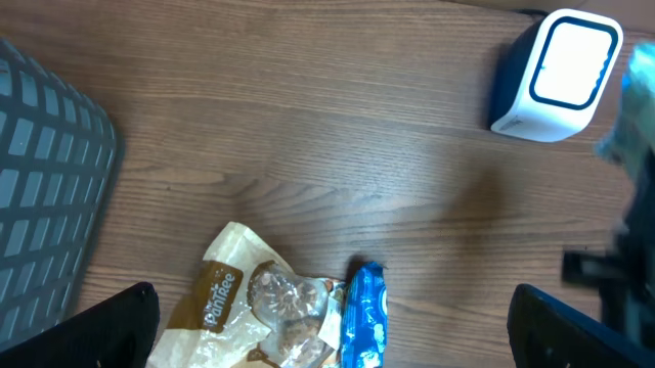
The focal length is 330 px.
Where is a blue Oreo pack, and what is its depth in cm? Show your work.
Pixel: (364, 315)
Endpoints: (344, 315), (386, 315)
Size in pixels = 386 - 344 = 42 px
True size ~ 4.5 cm
Distance from the camera = focal length * true size / size in pixels = 330 * 4.5 / 42 = 35.4 cm
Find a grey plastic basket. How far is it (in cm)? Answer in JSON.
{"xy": [62, 149], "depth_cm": 27.6}
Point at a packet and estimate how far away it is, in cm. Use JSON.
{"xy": [256, 320], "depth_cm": 34.8}
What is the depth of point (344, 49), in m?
0.409
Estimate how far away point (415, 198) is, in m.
0.403
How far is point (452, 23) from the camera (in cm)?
41.8
